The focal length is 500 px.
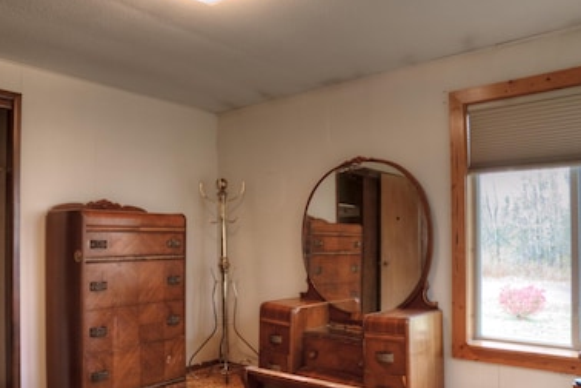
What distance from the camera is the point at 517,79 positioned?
3.24 m

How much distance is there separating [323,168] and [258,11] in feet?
5.24

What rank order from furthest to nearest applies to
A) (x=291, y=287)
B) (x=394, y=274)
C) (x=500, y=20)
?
(x=291, y=287) > (x=394, y=274) > (x=500, y=20)

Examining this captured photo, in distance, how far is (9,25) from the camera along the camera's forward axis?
2.91 m

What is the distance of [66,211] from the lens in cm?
336

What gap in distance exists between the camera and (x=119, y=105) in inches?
163

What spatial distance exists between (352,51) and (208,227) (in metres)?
2.21

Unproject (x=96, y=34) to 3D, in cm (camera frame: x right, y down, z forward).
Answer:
(-117, -95, 306)

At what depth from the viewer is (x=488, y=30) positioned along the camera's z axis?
3101mm

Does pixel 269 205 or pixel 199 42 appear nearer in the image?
pixel 199 42

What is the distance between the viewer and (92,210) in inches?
131

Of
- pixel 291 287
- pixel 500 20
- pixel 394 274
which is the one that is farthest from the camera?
pixel 291 287

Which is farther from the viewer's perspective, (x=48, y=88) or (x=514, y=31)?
(x=48, y=88)

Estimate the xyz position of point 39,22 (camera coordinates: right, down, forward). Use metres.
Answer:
(-1.43, -0.96, 2.87)

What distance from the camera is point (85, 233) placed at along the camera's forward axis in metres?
3.24

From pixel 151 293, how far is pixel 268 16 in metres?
2.07

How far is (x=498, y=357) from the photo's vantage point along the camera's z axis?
312 centimetres

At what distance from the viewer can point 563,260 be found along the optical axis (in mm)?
3091

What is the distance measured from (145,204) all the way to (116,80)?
3.34 ft

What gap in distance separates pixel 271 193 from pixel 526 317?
7.36 ft

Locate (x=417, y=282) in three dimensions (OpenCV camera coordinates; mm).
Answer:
(870, 616, 3446)

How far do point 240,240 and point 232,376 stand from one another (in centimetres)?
123
